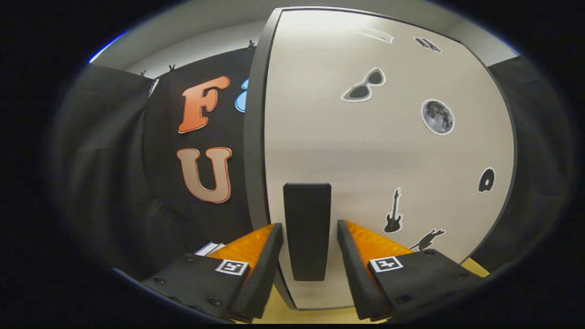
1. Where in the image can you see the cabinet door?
[386, 151]
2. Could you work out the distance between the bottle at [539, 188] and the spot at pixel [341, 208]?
Not in the image
